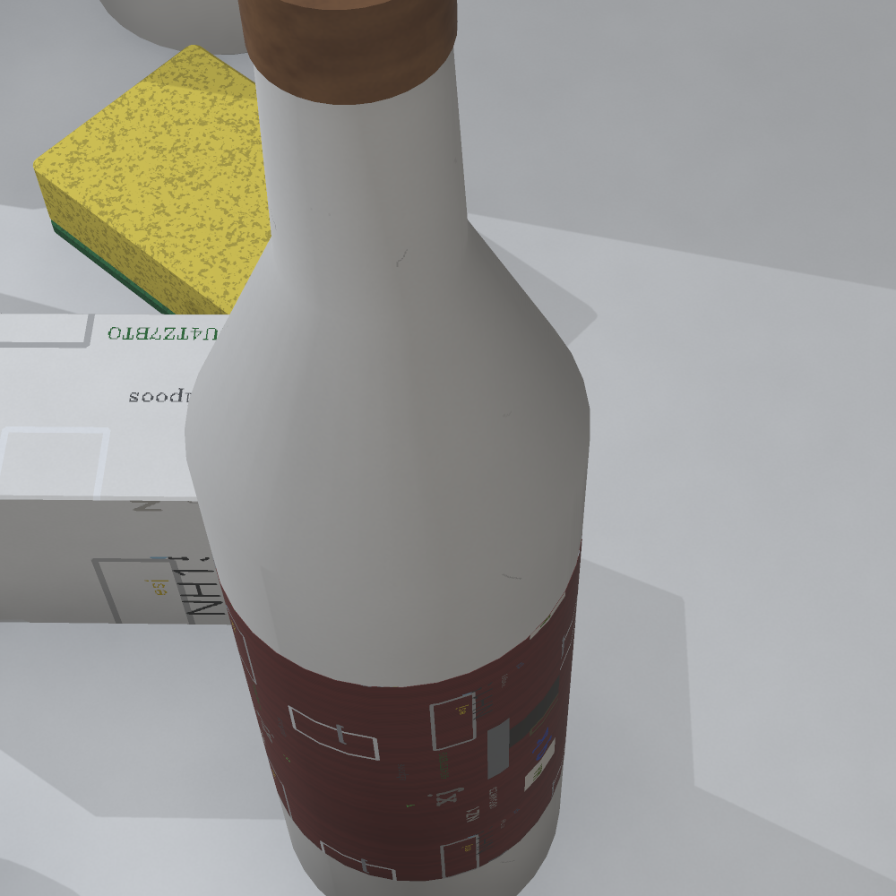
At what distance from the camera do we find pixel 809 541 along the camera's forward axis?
0.524 m

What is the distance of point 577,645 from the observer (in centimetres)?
50.7

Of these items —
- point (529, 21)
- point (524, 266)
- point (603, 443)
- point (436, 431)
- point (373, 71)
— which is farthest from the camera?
point (529, 21)

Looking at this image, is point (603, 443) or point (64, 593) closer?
point (64, 593)

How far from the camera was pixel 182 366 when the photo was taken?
0.477 metres

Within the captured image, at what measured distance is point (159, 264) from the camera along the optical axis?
0.548 metres

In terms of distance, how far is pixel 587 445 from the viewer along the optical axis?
322mm

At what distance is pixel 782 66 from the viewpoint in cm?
63.2

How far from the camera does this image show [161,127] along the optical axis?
1.888 ft

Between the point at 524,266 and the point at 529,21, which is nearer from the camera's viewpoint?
the point at 524,266

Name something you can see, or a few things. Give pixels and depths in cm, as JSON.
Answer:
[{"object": "bottle", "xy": [392, 474], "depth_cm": 29.1}]

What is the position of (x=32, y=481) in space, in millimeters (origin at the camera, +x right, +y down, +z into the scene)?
(-109, 9, 457)

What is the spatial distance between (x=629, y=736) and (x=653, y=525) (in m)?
0.070

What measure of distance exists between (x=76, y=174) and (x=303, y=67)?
35.0 centimetres

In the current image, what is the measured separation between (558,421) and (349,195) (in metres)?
0.075

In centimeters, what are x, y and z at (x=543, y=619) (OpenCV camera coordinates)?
(1.9, 3.4, 34.2)

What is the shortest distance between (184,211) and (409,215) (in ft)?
1.017

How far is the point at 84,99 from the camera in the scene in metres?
0.631
